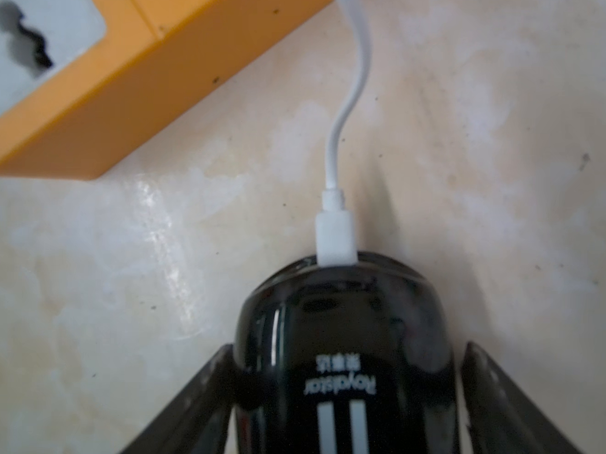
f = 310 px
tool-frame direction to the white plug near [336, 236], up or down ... up
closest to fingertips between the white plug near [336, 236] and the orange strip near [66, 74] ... the white plug
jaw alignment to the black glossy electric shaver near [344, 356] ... left: 0.002 metres; up: 0.024 metres
